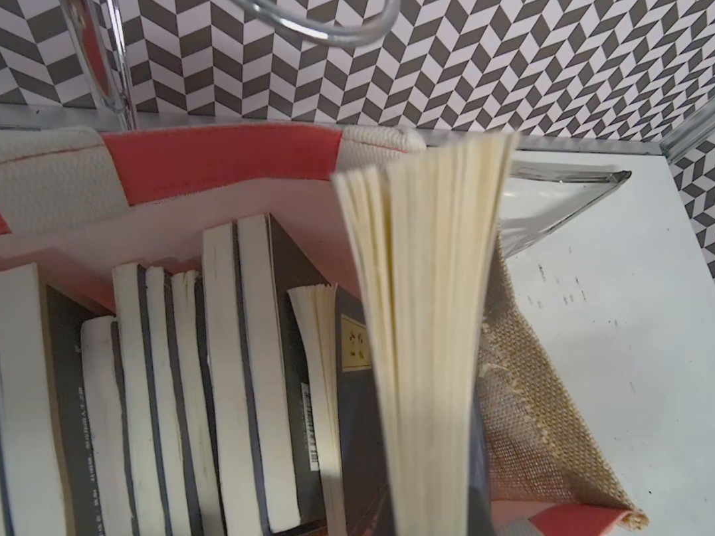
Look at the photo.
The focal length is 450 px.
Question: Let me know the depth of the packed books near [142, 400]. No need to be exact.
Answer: 0.21 m

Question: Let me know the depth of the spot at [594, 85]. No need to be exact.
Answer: 0.56 m

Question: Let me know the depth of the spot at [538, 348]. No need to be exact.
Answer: 0.20 m

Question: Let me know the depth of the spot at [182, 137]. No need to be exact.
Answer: 0.18 m

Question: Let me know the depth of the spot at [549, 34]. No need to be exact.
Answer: 0.47 m

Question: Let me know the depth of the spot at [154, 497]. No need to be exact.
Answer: 0.20 m

